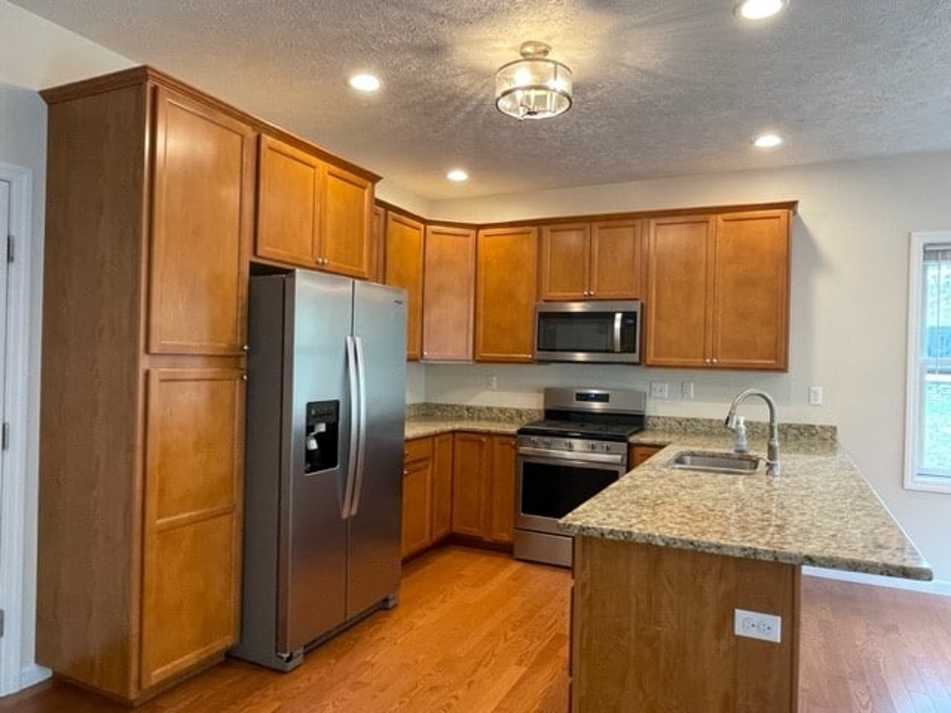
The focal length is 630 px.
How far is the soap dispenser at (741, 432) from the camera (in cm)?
296.7
